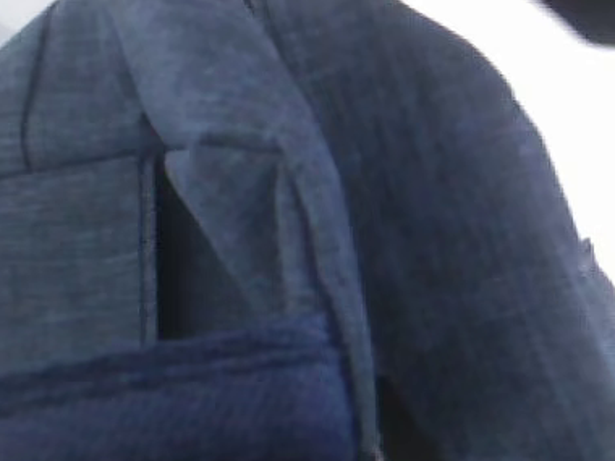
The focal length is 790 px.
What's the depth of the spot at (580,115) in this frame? 369 mm
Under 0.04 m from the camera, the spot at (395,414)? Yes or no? no
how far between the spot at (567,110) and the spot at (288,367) 309 mm
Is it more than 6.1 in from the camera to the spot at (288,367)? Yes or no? no
